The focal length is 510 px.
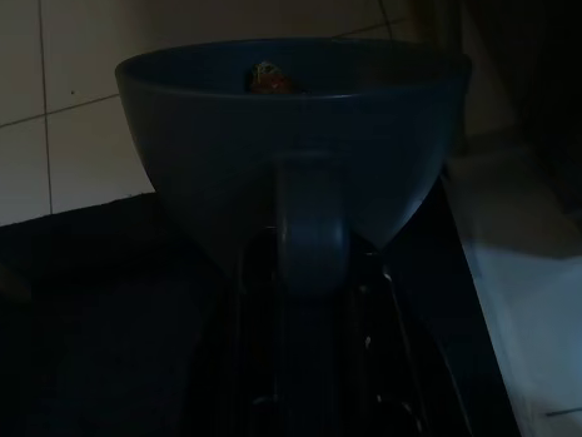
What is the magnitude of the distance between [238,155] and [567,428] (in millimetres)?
593

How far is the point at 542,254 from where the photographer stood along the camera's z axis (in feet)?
2.047

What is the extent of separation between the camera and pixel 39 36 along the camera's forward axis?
31.41 inches

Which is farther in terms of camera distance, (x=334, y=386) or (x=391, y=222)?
(x=391, y=222)

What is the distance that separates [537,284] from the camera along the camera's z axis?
0.614m

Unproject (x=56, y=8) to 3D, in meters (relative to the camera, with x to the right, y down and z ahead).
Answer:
(-0.386, -0.347, 0.810)

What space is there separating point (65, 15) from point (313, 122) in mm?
849

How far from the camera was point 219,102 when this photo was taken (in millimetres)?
113

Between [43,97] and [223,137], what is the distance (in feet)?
2.522

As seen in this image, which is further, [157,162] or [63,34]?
[63,34]

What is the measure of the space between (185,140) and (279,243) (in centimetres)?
4.9

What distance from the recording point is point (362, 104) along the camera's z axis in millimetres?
108

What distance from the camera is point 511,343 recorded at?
1.957 ft

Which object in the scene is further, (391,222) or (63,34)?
(63,34)

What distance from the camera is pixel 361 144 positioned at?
0.375 ft

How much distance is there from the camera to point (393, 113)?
11.3 centimetres

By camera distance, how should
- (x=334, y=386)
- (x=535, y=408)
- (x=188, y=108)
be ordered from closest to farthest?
(x=334, y=386), (x=188, y=108), (x=535, y=408)

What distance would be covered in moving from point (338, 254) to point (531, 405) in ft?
1.909

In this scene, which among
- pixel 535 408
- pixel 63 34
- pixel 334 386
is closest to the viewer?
pixel 334 386

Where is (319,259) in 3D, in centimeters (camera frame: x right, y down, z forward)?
(0.5, 0.7, 8.7)

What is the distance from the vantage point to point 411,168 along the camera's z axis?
0.423 feet

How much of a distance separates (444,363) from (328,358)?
0.067ft

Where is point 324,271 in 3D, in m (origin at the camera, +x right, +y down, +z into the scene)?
(0.006, 0.009, 0.088)
